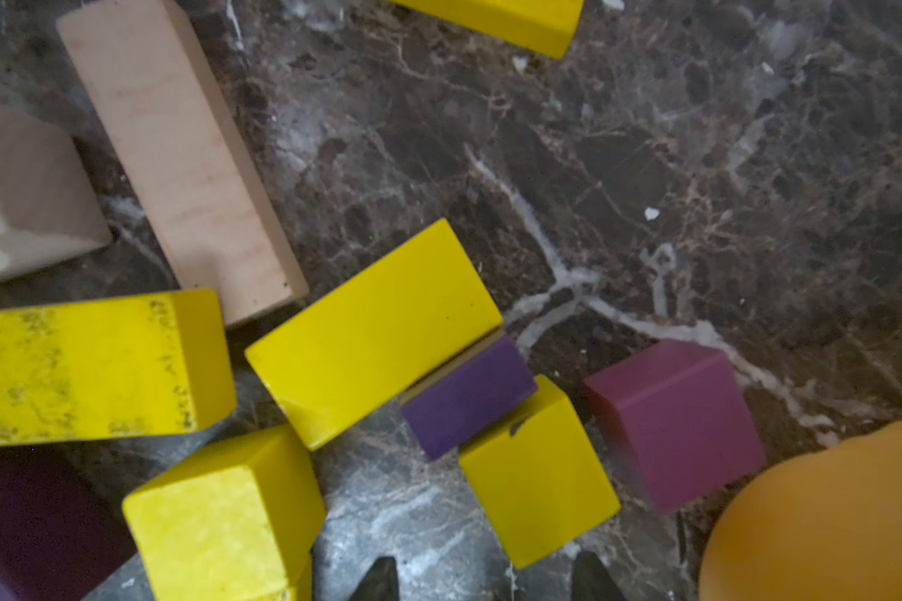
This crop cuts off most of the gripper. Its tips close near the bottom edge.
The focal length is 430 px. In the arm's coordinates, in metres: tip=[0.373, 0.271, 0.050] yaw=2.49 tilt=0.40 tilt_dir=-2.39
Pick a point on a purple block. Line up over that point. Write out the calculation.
Purple block: pixel (467, 396)
Where the gripper would land: (477, 499)
Gap right in the picture ≈ -0.004 m
Gap up in the picture ≈ 0.036 m
Picture right, in the arm's axes = (cos(yaw), sin(yaw)) = (cos(2.49), sin(2.49)) = (-0.795, 0.606)
Picture up, in the arm's axes = (-sin(yaw), cos(yaw)) = (-0.606, -0.795)
Move = gap right × picture right + gap up × picture up = -0.004 × (-0.795, 0.606) + 0.036 × (-0.606, -0.795) = (-0.019, -0.031) m
New position = tip + move = (0.373, 0.271) + (-0.019, -0.031) = (0.354, 0.240) m
Distance to move = √((-0.019)² + (-0.031)²) = 0.036 m
Already lined up (within 0.02 m)? 0.036 ≥ 0.02, so no
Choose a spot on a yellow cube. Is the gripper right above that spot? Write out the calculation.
Yellow cube: pixel (537, 476)
Where the gripper would land: (477, 499)
Gap right in the picture ≈ 0.013 m
Gap up in the picture ≈ 0.018 m
Picture right, in the arm's axes = (cos(yaw), sin(yaw)) = (cos(2.49), sin(2.49)) = (-0.795, 0.606)
Picture up, in the arm's axes = (-sin(yaw), cos(yaw)) = (-0.606, -0.795)
Move = gap right × picture right + gap up × picture up = 0.013 × (-0.795, 0.606) + 0.018 × (-0.606, -0.795) = (-0.021, -0.006) m
New position = tip + move = (0.373, 0.271) + (-0.021, -0.006) = (0.352, 0.265) m
Distance to move = √((-0.021)² + (-0.006)²) = 0.022 m
Lined up (within 0.02 m)? 0.022 ≥ 0.02, so no
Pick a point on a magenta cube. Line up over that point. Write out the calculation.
Magenta cube: pixel (675, 423)
Where the gripper would land: (477, 499)
Gap right in the picture ≈ 0.045 m
Gap up in the picture ≈ 0.030 m
Picture right, in the arm's axes = (cos(yaw), sin(yaw)) = (cos(2.49), sin(2.49)) = (-0.795, 0.606)
Picture up, in the arm's axes = (-sin(yaw), cos(yaw)) = (-0.606, -0.795)
Move = gap right × picture right + gap up × picture up = 0.045 × (-0.795, 0.606) + 0.030 × (-0.606, -0.795) = (-0.054, 0.003) m
New position = tip + move = (0.373, 0.271) + (-0.054, 0.003) = (0.319, 0.274) m
Distance to move = √((-0.054)² + 0.003²) = 0.054 m
Already lined up (within 0.02 m)? 0.054 ≥ 0.02, so no
